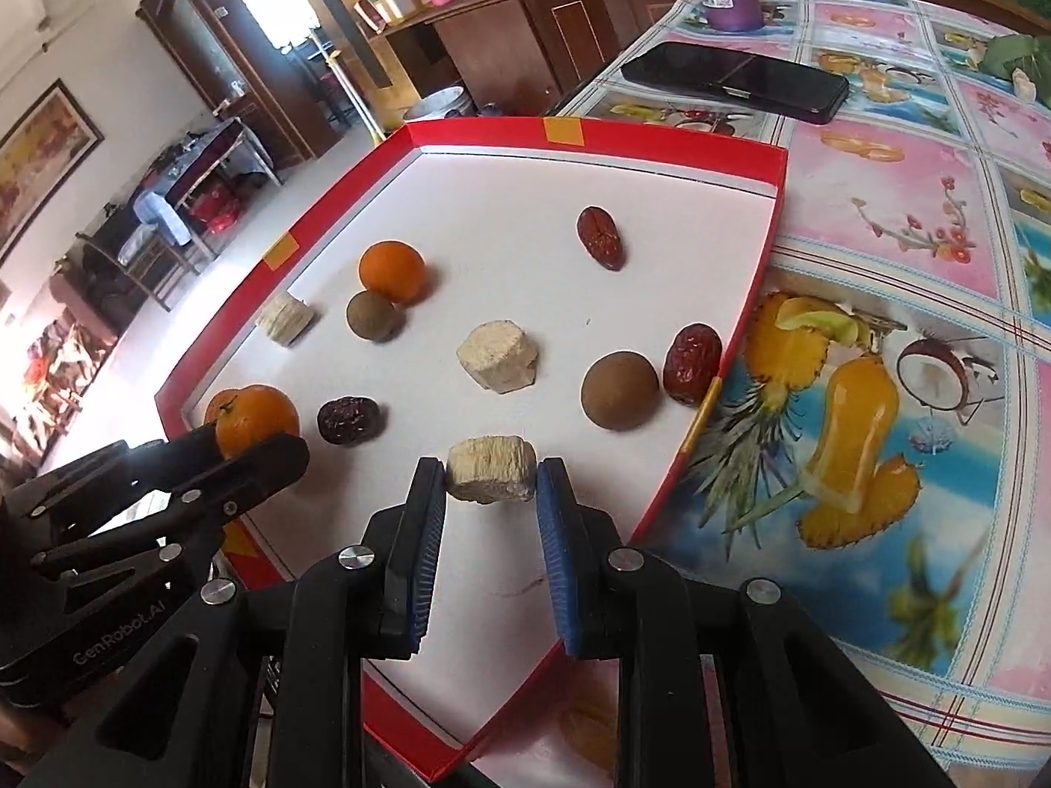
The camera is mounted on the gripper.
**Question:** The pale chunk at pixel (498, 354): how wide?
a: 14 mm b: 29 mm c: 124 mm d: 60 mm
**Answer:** b: 29 mm

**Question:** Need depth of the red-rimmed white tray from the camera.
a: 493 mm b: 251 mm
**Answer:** b: 251 mm

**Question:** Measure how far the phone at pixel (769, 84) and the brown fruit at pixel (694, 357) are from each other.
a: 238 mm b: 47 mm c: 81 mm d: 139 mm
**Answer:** a: 238 mm

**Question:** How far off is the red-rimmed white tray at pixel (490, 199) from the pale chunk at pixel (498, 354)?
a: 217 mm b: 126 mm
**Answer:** b: 126 mm

